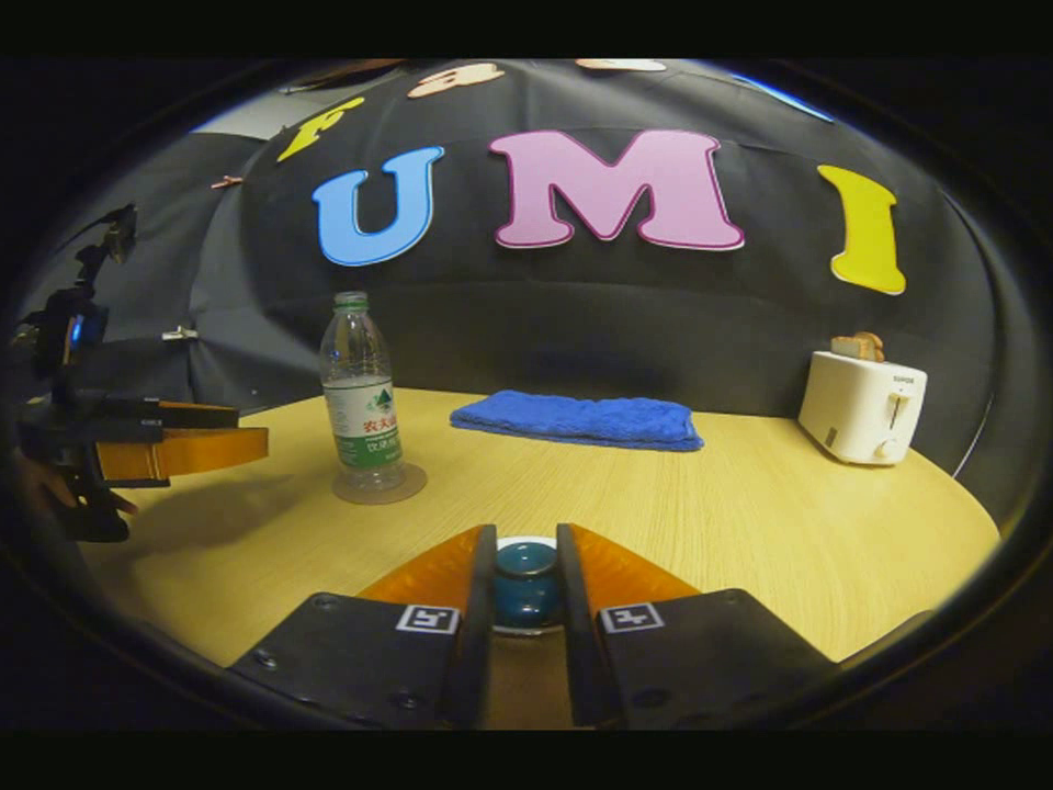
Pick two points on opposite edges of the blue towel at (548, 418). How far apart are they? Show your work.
Actual size ≈ 36.4 cm
Opposite edges: (452, 413), (693, 426)
Size in pixels = √((693 − 452)² + (426 − 413)²) = 241 px
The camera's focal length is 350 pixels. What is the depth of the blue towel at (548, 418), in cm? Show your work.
Distance = focal length × actual size ÷ size in pixels = 350 × 36.4 ÷ 241 = 52.9 cm
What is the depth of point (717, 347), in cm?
51.5
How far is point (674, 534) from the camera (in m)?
0.24
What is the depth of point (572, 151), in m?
0.45
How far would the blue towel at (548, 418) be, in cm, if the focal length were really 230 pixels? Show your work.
Distance = focal length × actual size ÷ size in pixels = 230 × 36.4 ÷ 241 = 34.7 cm
